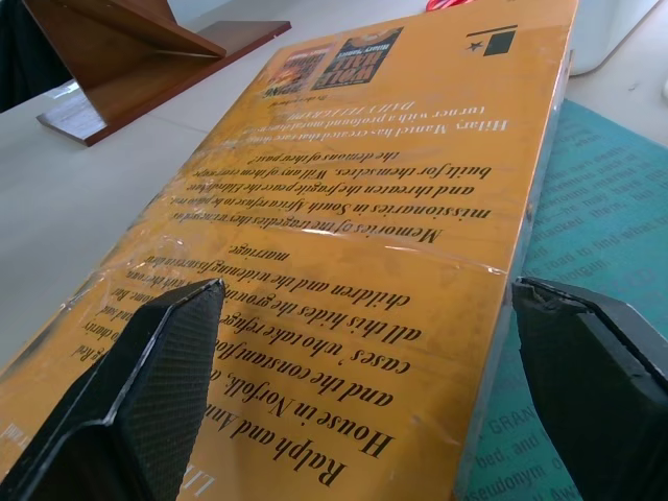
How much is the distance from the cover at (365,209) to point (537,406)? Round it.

8 cm.

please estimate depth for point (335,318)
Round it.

11 cm.

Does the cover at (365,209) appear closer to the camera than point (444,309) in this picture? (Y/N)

N.

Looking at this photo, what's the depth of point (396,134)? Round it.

16 cm.

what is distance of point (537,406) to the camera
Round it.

8 cm.

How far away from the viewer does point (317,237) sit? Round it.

14 cm.

